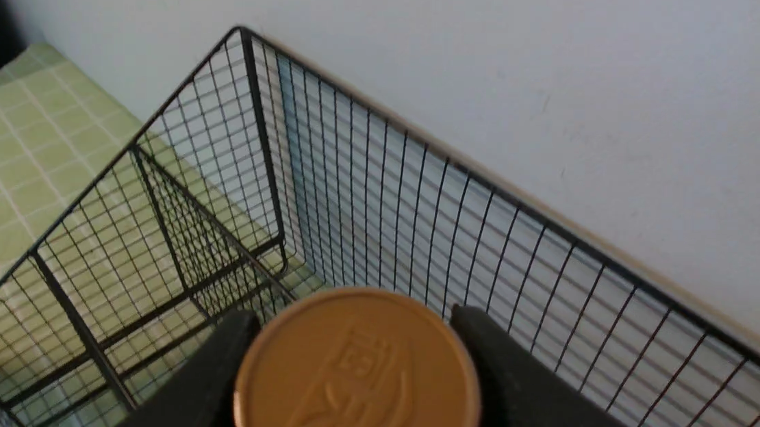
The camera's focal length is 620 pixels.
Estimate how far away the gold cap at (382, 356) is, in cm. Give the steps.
True size ≈ 3.4 cm
Endpoints: (244, 356), (470, 356)
Size in the image = 470 − 244 = 226 px
Distance = focal length × true size / size in the image = 620 × 3.4 / 226 = 9.3 cm
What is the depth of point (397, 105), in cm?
31.8
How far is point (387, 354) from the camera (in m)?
0.09
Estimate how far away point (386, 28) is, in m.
0.29
